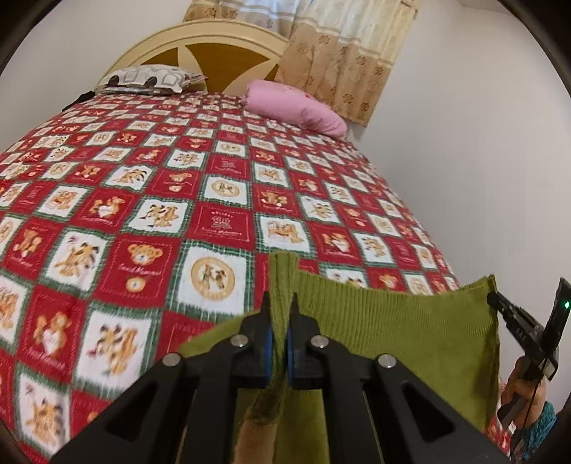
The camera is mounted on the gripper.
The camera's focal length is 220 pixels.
Looking at this photo, what's the depth of the bedspread at x=150, y=200? Tell me briefly.
Roughly 27.8 centimetres from the viewpoint.

Does the point at x=95, y=186 or the point at x=142, y=355 sit farther from the camera? Answer in a sentence.
The point at x=95, y=186 is further.

The point at x=281, y=183 further away than the point at x=197, y=241?
yep

Using depth, how far is the point at x=221, y=348 from the point at x=197, y=241? Answer in a sentence.
The distance is about 20.0 centimetres.

depth from camera for the point at x=326, y=202
Tell me briefly.
Roughly 45.1 centimetres from the viewpoint.

From where this photo was taken, how far away is the point at x=221, y=348? Tell me briefly.
Approximately 7.1 centimetres.

How far away does the point at x=343, y=234 sit from the point where this was shot? Answer in a sentence.
I'd say 38.0 centimetres.

